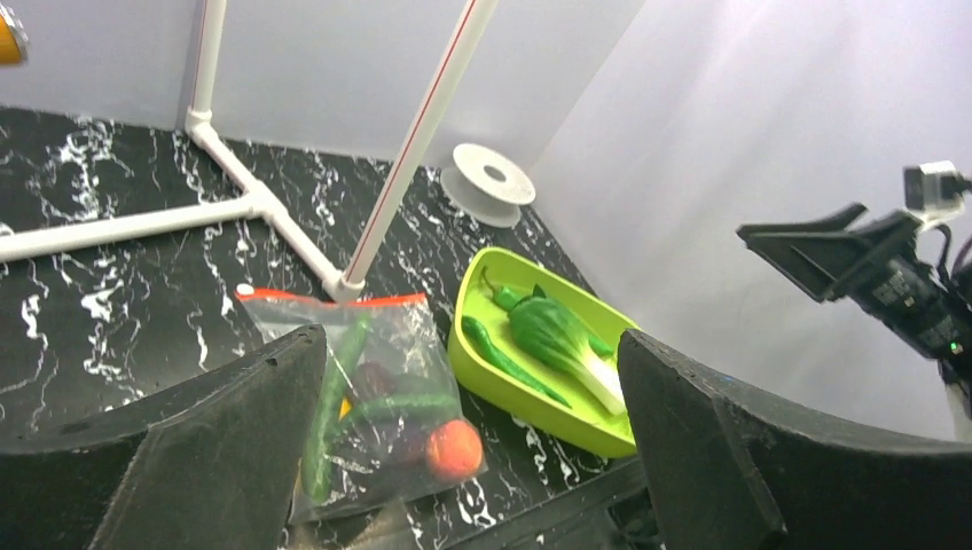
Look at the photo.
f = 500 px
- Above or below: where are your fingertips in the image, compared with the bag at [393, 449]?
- above
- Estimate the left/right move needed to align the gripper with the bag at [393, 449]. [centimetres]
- 8.1 centimetres left
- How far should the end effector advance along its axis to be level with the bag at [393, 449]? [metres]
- 0.103 metres
